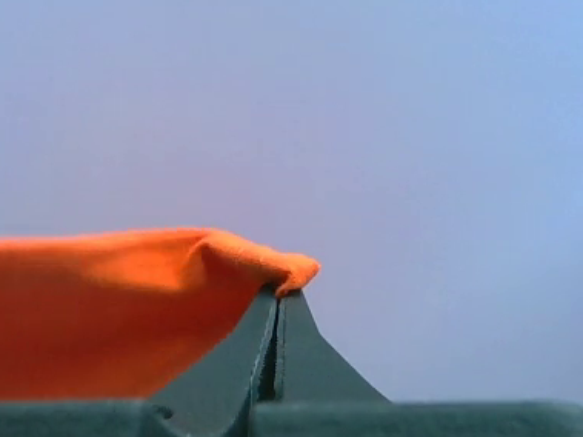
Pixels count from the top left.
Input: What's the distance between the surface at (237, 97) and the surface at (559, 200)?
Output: A straight line from the surface at (237, 97) to the surface at (559, 200) would be 36.8 cm long.
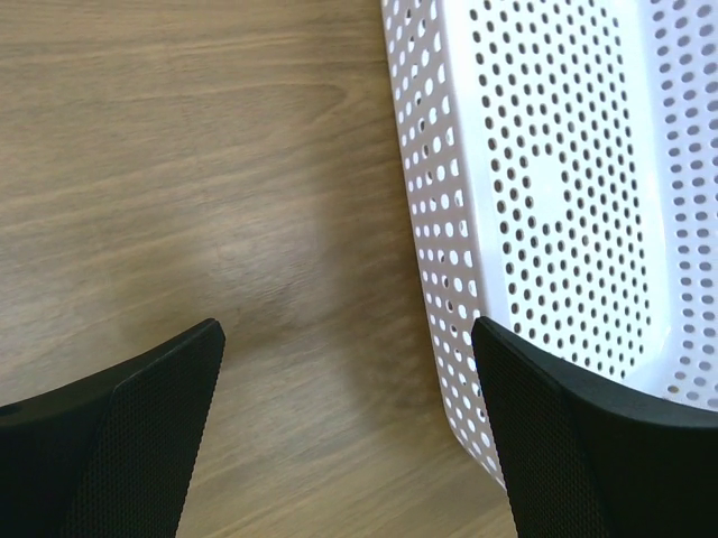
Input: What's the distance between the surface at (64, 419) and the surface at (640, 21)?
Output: A straight line from the surface at (64, 419) to the surface at (640, 21) would be 37.4 cm long.
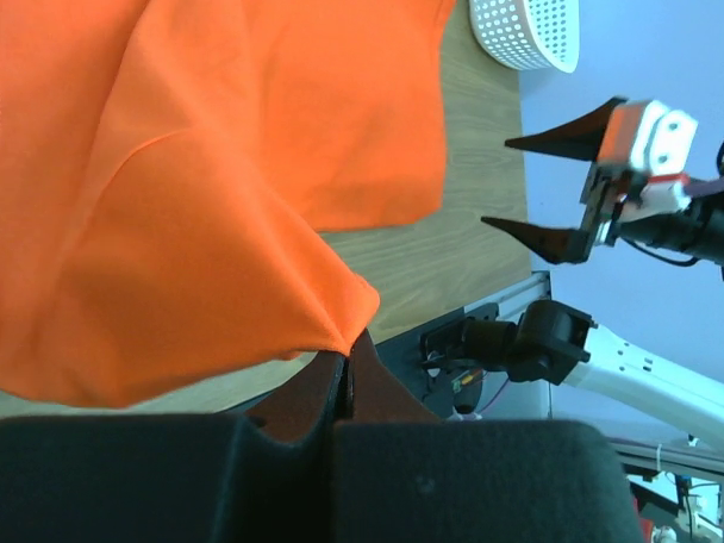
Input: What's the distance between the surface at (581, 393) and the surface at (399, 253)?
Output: A straight line from the surface at (581, 393) to the surface at (399, 253) would be 54.1 cm long.
